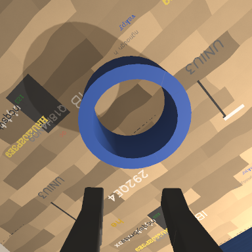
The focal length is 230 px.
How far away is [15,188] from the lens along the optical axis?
278 millimetres

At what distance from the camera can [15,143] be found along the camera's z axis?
25.3 centimetres

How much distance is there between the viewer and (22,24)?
204 mm

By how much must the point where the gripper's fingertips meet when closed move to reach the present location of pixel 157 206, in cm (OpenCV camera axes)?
(4.0, 7.8, 20.8)

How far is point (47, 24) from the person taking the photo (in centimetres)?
20.6

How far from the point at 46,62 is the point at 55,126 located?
7.0cm

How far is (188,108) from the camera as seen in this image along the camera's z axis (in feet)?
0.660

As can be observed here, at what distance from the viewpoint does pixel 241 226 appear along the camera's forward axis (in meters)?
0.339

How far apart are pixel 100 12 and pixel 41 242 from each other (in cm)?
31.1

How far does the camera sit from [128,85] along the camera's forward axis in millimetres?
237

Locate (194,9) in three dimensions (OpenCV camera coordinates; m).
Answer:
(0.063, -0.107, 0.213)

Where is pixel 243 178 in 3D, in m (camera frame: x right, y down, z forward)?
(0.151, 0.067, 0.301)

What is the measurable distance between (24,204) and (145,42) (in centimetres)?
24.8

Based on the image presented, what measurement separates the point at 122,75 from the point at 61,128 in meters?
0.105

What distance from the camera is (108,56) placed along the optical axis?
0.732 ft

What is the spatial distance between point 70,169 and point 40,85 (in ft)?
0.350

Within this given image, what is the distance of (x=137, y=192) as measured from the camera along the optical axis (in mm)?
297

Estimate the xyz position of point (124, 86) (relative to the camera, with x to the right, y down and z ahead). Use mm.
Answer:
(-2, -41, 237)

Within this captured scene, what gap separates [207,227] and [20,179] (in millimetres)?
267
